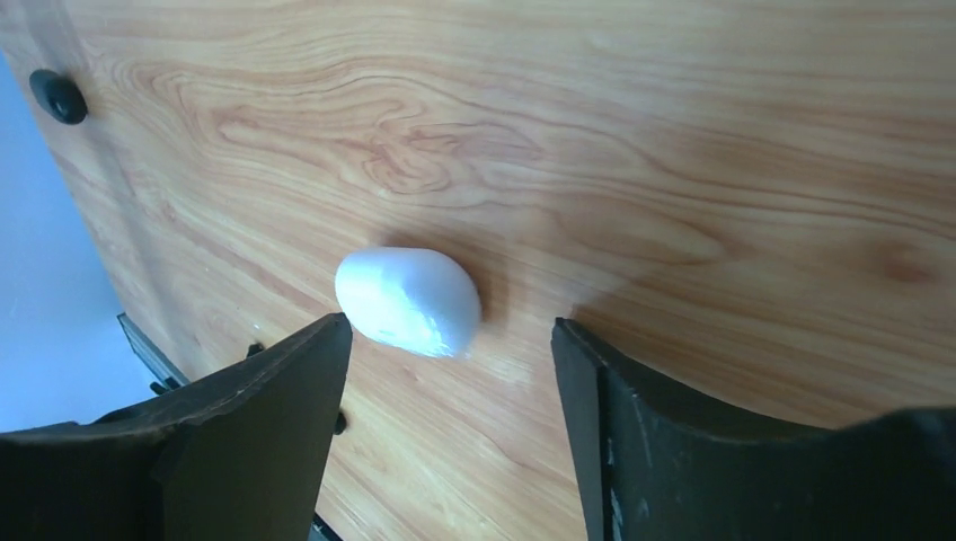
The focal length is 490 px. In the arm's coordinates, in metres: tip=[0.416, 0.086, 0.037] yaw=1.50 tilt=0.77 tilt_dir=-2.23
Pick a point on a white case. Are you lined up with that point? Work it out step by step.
White case: at (409, 300)
Spot straight below the gripper: (484, 306)
Error right in the image ≈ -0.017 m
Error up in the image ≈ 0.004 m
Image right, in the arm's axes = (cos(yaw), sin(yaw)) = (cos(1.50), sin(1.50)) = (0.071, 0.997)
Image up, in the arm's axes = (-sin(yaw), cos(yaw)) = (-0.997, 0.071)
Move = error right × image right + error up × image up = -0.017 × (0.071, 0.997) + 0.004 × (-0.997, 0.071) = (-0.005, -0.017) m
New position = tip + move = (0.416, 0.086) + (-0.005, -0.017) = (0.411, 0.069) m
Length of the move = √((-0.005)² + (-0.017)²) = 0.018 m
Lined up (within 0.02 m)? 0.018 < 0.02, so yes
